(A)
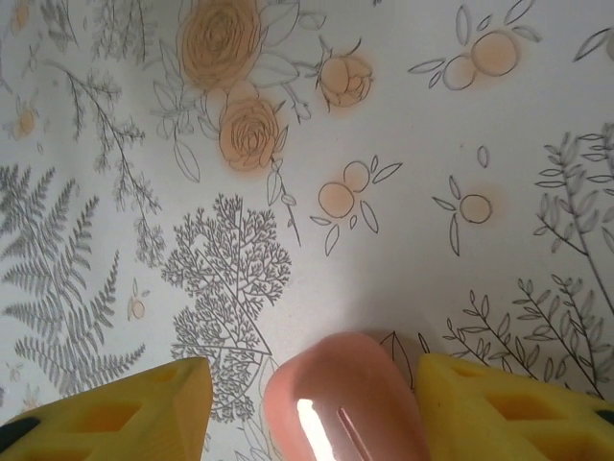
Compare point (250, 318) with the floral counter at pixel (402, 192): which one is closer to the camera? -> the floral counter at pixel (402, 192)
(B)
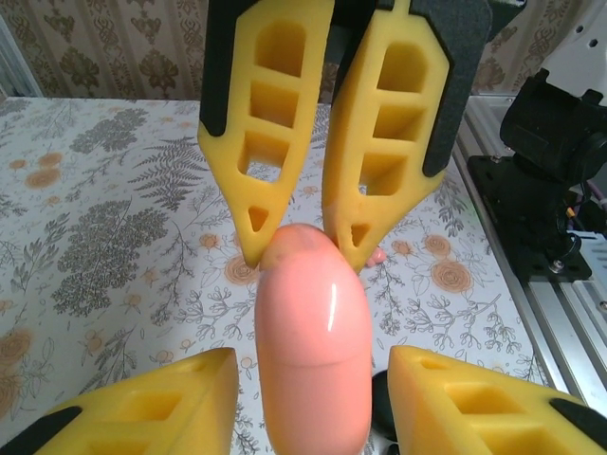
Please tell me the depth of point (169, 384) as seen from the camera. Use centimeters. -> roughly 7.1 centimeters
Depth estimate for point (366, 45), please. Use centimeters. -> roughly 8.2 centimeters
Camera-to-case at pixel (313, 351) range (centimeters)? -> roughly 7.0 centimeters
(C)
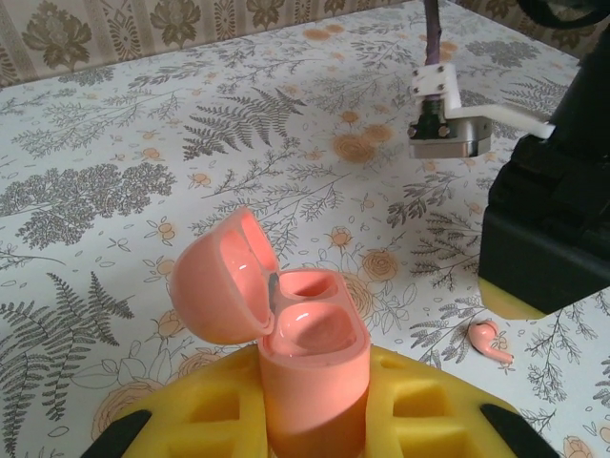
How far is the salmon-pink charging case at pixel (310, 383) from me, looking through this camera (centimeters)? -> roughly 6.1 centimeters
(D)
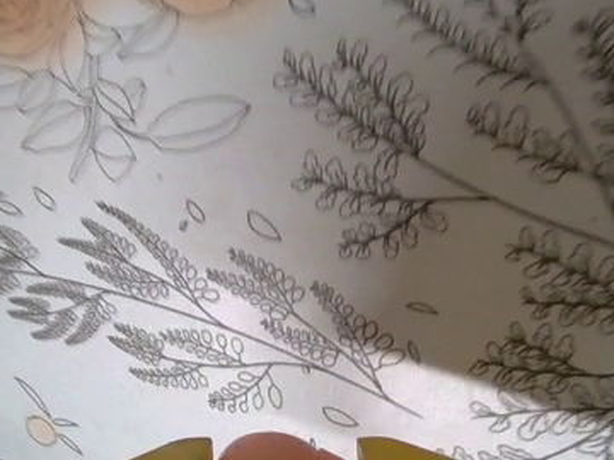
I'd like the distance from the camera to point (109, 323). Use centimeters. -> roughly 13.3 centimeters
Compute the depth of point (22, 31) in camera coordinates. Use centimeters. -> roughly 11.9 centimeters
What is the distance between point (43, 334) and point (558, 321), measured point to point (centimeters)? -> roughly 10.3 centimeters
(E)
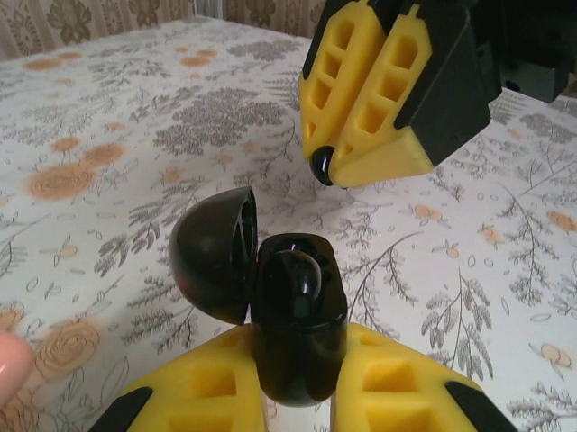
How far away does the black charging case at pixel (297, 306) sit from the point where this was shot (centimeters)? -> roughly 6.5 centimeters
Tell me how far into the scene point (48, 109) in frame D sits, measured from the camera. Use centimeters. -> roughly 12.2 centimeters
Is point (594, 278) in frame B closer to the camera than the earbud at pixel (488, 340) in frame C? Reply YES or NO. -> NO
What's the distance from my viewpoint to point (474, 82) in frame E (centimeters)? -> roughly 12.0 centimeters
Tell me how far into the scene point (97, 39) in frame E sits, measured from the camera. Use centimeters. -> roughly 51.4 centimeters
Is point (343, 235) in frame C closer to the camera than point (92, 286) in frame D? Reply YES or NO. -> NO
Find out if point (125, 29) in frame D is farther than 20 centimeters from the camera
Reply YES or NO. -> NO
